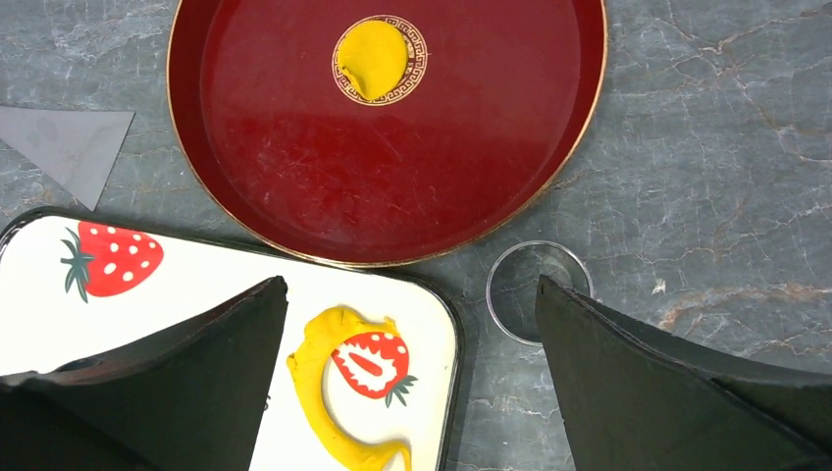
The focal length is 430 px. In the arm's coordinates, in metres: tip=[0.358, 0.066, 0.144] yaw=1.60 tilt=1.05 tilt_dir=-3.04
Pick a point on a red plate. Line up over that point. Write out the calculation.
Red plate: at (365, 185)
Going straight down, the gripper lands at: (435, 294)
Error right in the picture ≈ -0.050 m
Error up in the picture ≈ 0.075 m
Picture right, in the arm's axes = (cos(yaw), sin(yaw)) = (cos(1.60), sin(1.60)) = (-0.029, 1.000)
Picture up, in the arm's axes = (-sin(yaw), cos(yaw)) = (-1.000, -0.029)
Move = error right × picture right + error up × picture up = -0.050 × (-0.029, 1.000) + 0.075 × (-1.000, -0.029) = (-0.074, -0.052) m
New position = tip + move = (0.358, 0.066) + (-0.074, -0.052) = (0.284, 0.014) m
Length of the move = √((-0.074)² + (-0.052)²) = 0.090 m
Lined up before the move (within 0.02 m)? 0.090 ≥ 0.02, so no
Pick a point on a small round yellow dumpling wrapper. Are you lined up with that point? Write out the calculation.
Small round yellow dumpling wrapper: at (371, 58)
Going straight down, the gripper lands at: (435, 294)
Error right in the picture ≈ -0.045 m
Error up in the picture ≈ 0.166 m
Picture right, in the arm's axes = (cos(yaw), sin(yaw)) = (cos(1.60), sin(1.60)) = (-0.029, 1.000)
Picture up, in the arm's axes = (-sin(yaw), cos(yaw)) = (-1.000, -0.029)
Move = error right × picture right + error up × picture up = -0.045 × (-0.029, 1.000) + 0.166 × (-1.000, -0.029) = (-0.165, -0.050) m
New position = tip + move = (0.358, 0.066) + (-0.165, -0.050) = (0.193, 0.016) m
Length of the move = √((-0.165)² + (-0.050)²) = 0.172 m
Lined up (within 0.02 m)? 0.172 ≥ 0.02, so no
